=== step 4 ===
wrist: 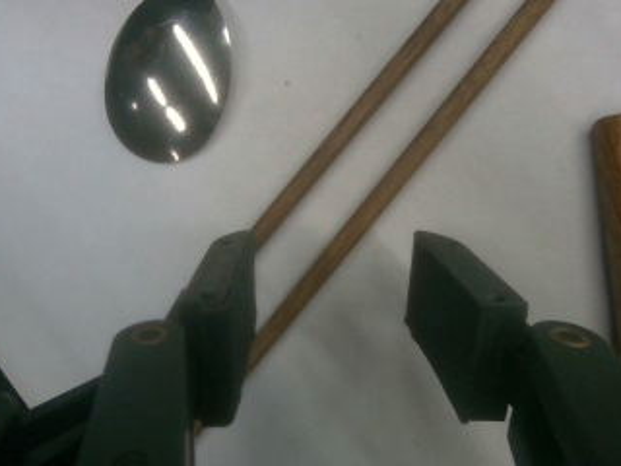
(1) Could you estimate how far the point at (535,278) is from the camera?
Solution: Around 4.8in.
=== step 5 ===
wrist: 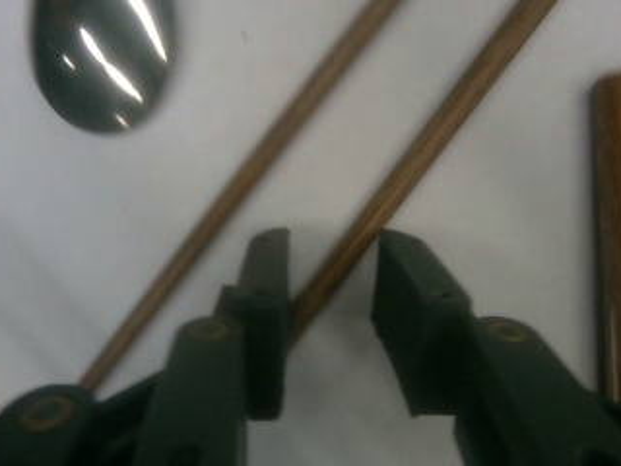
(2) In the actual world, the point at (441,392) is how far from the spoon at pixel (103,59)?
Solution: Around 4.3in.
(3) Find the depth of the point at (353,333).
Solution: Around 4.5in.
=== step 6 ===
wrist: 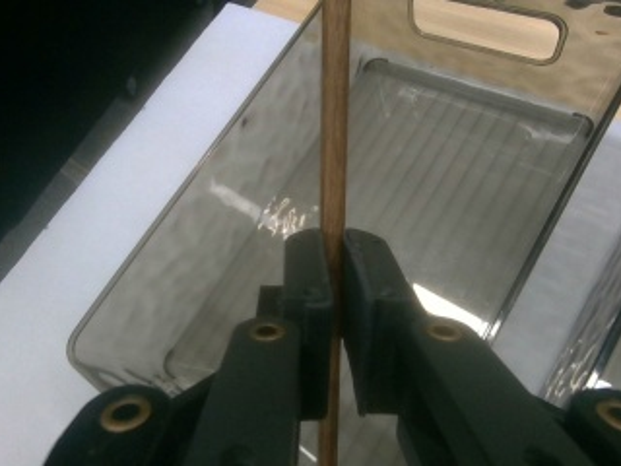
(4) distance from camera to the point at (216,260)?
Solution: Around 10.2in.
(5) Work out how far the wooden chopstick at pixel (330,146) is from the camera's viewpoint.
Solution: Around 3.3in.
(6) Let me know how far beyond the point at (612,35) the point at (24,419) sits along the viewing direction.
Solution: Around 2.6in.
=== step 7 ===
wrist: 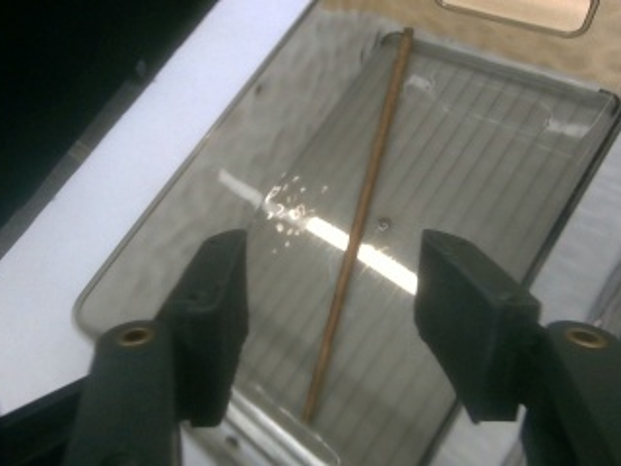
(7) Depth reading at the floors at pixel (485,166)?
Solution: Around 9.4in.
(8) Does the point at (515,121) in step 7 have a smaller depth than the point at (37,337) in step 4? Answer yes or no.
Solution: No.
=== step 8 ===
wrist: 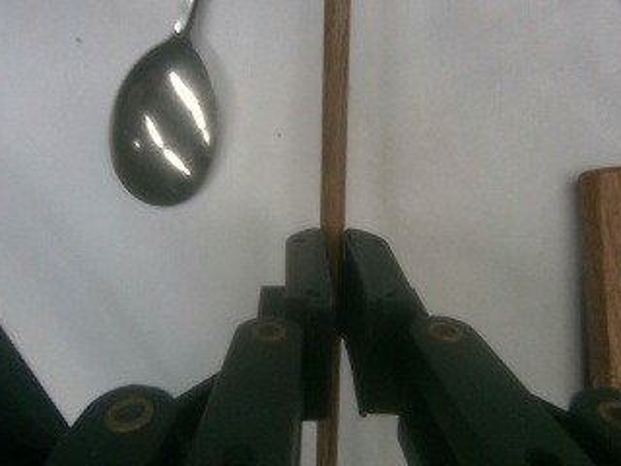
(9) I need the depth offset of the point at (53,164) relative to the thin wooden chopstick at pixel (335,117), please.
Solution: Around 2.0in.
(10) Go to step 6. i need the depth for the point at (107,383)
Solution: Around 7.4in.
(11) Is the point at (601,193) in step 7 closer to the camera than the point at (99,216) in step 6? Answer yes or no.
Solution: Yes.
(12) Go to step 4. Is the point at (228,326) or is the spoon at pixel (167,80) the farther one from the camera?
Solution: The spoon at pixel (167,80).
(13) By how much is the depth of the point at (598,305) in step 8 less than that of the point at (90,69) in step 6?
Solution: 31.8in.
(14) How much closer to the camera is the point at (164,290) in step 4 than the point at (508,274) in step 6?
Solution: 3.9in.
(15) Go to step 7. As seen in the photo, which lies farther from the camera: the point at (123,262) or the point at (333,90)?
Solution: The point at (333,90).
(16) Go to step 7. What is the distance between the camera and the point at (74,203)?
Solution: Around 12.3in.
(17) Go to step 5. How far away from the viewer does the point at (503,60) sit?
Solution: Around 4.3in.
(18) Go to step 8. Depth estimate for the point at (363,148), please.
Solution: Around 5.1in.
